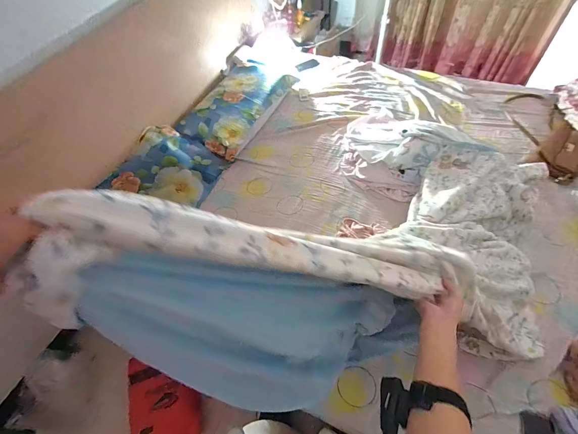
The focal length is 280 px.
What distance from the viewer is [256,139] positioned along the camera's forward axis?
1.451 metres

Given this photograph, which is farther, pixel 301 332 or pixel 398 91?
pixel 398 91

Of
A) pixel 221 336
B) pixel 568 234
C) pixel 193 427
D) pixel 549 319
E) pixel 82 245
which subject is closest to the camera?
pixel 82 245

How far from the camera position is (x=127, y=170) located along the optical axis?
3.793 ft

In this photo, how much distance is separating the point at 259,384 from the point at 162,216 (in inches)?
19.54

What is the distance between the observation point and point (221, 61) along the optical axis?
196.0cm

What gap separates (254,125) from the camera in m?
1.448

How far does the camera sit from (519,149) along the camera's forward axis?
4.338 feet

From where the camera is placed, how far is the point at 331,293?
2.214 ft

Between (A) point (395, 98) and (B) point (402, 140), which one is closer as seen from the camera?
(B) point (402, 140)

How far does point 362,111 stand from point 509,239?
92.9cm

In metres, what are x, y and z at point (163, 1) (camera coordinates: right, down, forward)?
(-0.679, -1.170, 1.528)

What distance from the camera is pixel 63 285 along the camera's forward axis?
0.256m

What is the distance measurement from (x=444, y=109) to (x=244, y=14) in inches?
53.23

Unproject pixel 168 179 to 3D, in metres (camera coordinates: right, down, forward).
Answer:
(-0.515, -0.159, 1.202)

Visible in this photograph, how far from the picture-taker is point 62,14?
0.965 meters

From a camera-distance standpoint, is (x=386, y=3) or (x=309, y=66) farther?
(x=386, y=3)

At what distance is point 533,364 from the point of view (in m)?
0.834

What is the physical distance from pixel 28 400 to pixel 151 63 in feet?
5.910

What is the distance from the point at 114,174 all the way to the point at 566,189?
1920 millimetres

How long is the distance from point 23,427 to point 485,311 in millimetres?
1849

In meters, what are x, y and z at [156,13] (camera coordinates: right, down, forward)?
(-0.718, -1.101, 1.524)

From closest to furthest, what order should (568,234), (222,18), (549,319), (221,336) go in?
(221,336) → (549,319) → (568,234) → (222,18)
